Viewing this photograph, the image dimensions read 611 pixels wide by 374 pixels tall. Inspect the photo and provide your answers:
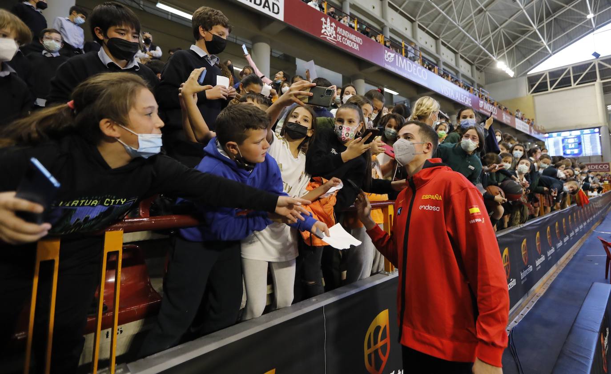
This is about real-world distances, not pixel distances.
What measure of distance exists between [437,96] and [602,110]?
1776 cm

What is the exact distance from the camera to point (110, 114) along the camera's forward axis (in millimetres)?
982

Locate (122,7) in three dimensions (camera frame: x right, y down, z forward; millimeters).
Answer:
(-1061, -1041, 1732)

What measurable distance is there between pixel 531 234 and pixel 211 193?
16.6 feet

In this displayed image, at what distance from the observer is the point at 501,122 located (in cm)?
2025

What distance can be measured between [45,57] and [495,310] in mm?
4222

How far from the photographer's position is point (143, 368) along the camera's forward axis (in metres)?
1.03

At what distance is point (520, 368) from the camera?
3.10 metres

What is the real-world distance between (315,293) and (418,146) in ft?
3.63

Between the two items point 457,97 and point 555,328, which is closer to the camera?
point 555,328

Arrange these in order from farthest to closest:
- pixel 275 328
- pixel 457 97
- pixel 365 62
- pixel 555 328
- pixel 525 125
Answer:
1. pixel 525 125
2. pixel 457 97
3. pixel 365 62
4. pixel 555 328
5. pixel 275 328

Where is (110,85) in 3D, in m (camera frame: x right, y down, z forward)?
(-0.65, -0.34, 0.99)

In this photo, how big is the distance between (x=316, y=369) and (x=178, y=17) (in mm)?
11185

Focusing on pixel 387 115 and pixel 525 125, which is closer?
pixel 387 115

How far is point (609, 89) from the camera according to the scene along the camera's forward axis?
971 inches

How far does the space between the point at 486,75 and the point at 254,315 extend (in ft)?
108

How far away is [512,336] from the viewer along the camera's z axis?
3.68 m

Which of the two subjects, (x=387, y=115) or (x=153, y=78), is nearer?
(x=153, y=78)

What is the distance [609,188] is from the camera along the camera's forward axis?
61.7ft

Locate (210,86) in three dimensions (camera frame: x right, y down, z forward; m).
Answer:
(-0.57, -0.60, 1.78)

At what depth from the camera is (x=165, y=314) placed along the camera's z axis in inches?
50.9

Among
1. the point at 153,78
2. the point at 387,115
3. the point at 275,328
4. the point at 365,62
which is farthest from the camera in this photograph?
the point at 365,62

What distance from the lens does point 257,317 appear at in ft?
4.73
